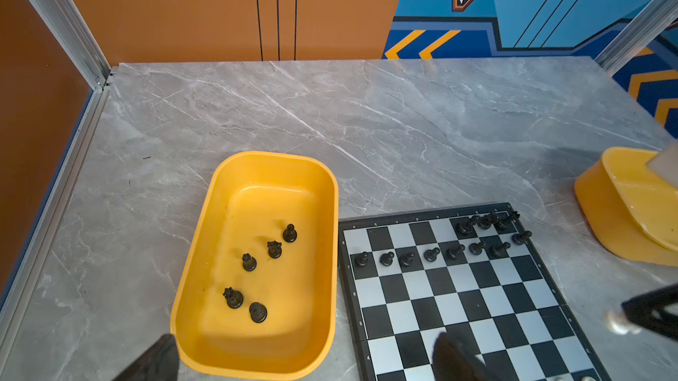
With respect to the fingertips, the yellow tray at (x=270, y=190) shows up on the left side of the frame.
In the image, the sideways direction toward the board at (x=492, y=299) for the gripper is right.
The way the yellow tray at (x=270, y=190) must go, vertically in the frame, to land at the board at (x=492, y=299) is down.
